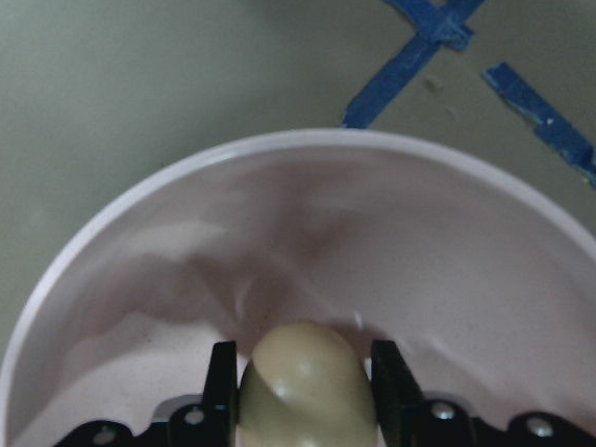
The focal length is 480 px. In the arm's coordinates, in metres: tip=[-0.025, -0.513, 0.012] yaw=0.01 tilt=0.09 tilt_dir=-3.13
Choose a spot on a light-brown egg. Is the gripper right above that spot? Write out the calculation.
Light-brown egg: at (306, 390)
Going straight down, the gripper lands at: (302, 371)
Offset right in the picture ≈ 0.002 m
Offset up in the picture ≈ 0.009 m (as if seen from straight overhead; perspective puts the point's pixel below the landing spot)
Picture right, in the arm's axes = (cos(yaw), sin(yaw)) = (cos(0.01), sin(0.01)) = (1.000, 0.010)
Picture up, in the arm's axes = (-sin(yaw), cos(yaw)) = (-0.010, 1.000)
Move = offset right × picture right + offset up × picture up = 0.002 × (1.000, 0.010) + 0.009 × (-0.010, 1.000) = (0.002, 0.009) m
Goal = tip + move = (-0.025, -0.513) + (0.002, 0.009) = (-0.023, -0.504) m
Distance to move = √(0.002² + 0.009²) = 0.009 m
Lined up (within 0.02 m)? 0.009 < 0.02, so yes
